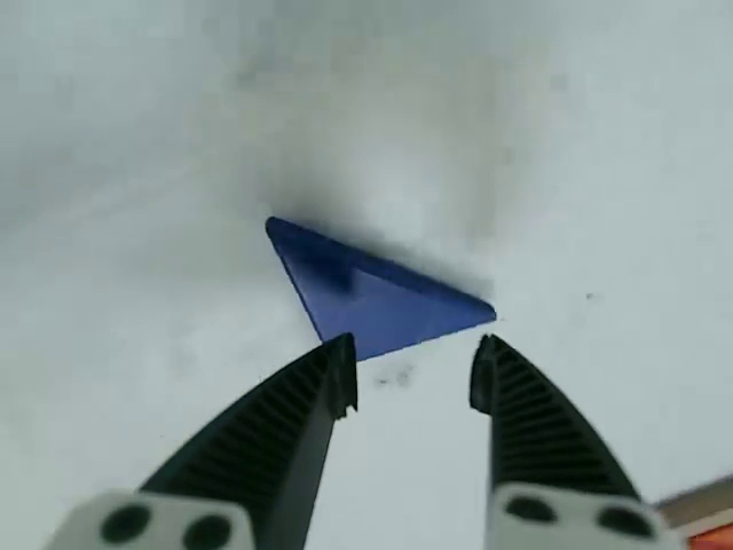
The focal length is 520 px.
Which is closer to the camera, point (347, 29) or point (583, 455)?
point (583, 455)

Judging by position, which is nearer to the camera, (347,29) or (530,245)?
(347,29)

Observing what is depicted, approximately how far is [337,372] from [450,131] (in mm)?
74

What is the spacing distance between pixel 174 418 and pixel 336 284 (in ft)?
0.271

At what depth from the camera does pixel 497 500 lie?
77mm

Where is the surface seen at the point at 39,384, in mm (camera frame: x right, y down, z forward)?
(-105, 38, 170)

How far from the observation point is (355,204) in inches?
6.03

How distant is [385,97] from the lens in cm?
13.7

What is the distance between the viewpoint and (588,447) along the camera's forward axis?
9.1 cm

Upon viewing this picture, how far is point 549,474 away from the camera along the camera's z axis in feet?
0.280

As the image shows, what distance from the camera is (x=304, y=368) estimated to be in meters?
0.117

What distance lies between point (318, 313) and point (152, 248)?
5.2 cm

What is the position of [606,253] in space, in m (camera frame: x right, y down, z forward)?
(0.085, -0.005, 0.181)

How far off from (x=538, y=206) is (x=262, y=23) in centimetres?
9.8

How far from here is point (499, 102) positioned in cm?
14.2

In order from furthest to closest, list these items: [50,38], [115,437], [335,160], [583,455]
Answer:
[115,437]
[335,160]
[50,38]
[583,455]

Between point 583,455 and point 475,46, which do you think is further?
point 475,46

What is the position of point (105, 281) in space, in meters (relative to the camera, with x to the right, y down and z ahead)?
(-0.074, 0.004, 0.152)

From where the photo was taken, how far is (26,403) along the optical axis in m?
0.175

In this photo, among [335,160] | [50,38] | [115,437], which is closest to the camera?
[50,38]

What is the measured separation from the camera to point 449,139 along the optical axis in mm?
147

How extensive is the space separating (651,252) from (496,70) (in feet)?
0.311
